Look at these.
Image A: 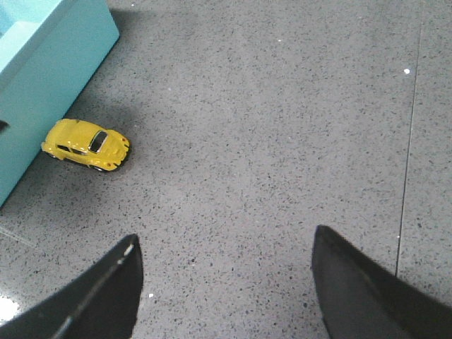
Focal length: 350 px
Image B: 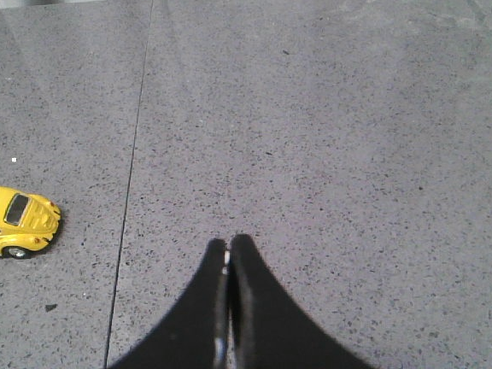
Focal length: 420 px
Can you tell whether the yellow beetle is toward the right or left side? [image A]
Left
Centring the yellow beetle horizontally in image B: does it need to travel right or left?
Right
